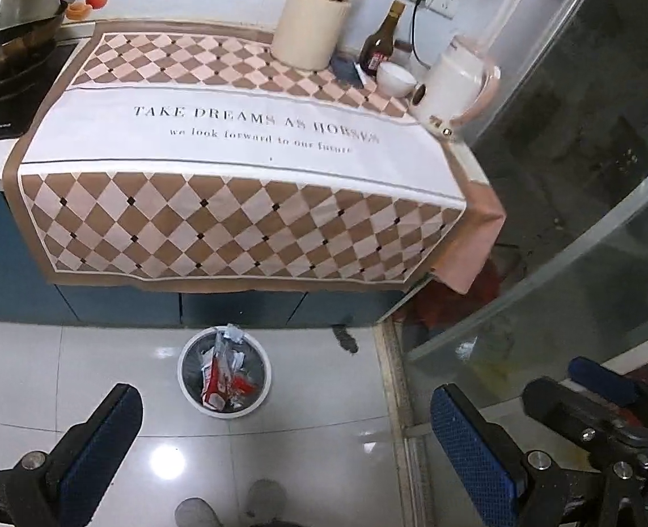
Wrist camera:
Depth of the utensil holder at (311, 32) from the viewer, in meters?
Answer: Approximately 0.675 meters.
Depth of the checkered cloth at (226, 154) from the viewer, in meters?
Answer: Approximately 0.513 meters.
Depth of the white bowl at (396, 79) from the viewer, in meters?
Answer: Approximately 0.778 meters.
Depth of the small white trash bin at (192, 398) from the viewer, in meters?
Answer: Approximately 0.761 meters.
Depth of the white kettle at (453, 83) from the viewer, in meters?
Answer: Approximately 0.668 meters.
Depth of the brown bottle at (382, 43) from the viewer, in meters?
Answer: Approximately 0.787 meters.
